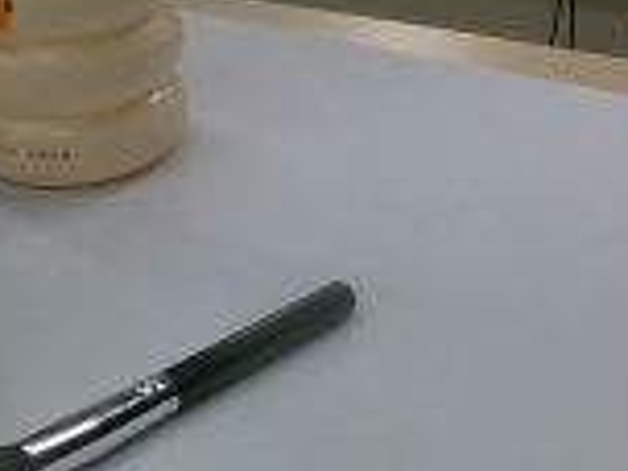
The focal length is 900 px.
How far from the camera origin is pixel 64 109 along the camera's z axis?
35.0cm

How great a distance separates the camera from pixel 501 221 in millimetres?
349

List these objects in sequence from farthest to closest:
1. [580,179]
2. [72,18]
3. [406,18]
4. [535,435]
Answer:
[406,18] → [580,179] → [72,18] → [535,435]

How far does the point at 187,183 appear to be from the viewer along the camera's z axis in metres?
0.378

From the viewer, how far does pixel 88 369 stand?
27.5 centimetres

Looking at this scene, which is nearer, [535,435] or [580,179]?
[535,435]

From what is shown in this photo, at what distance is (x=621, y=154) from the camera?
394 millimetres

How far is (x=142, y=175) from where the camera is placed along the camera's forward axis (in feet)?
1.263

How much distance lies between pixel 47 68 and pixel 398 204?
5.79 inches

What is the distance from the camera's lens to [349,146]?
1.330 feet

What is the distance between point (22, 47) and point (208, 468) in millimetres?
187

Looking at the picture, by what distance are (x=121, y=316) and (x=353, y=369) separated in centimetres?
8.1

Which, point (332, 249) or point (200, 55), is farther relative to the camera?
point (200, 55)

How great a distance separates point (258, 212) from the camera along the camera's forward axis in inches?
14.05

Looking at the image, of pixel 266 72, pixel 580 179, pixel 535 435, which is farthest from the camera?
pixel 266 72

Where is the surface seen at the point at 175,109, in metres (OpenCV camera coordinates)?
(-0.061, -0.055, 0.388)

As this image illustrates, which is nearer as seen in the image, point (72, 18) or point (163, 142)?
point (72, 18)

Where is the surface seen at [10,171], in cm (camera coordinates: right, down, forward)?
(-12.8, -2.7, 36.7)

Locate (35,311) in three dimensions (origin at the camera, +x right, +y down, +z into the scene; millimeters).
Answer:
(-96, 26, 300)

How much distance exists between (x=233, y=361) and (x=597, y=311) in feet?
0.396

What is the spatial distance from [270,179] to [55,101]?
0.094 metres

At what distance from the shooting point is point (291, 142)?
0.409m
